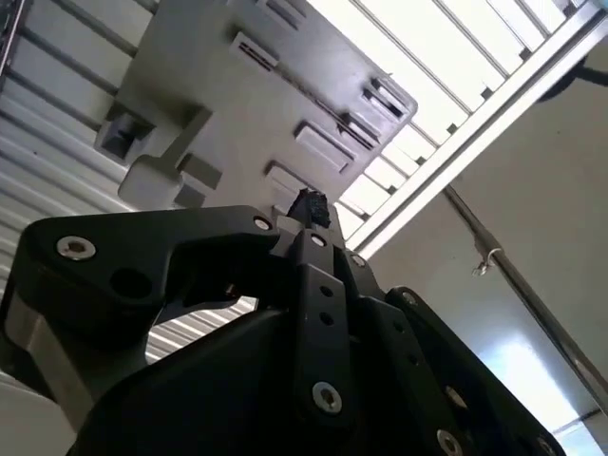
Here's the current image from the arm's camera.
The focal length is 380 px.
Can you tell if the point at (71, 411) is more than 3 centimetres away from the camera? yes
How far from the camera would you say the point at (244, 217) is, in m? 0.108 metres
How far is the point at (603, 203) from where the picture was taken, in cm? 134.1 centimetres
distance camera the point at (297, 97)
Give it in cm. 32.1 centimetres
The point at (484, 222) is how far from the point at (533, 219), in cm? 18.2 centimetres
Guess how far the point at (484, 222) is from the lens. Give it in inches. 54.0 inches
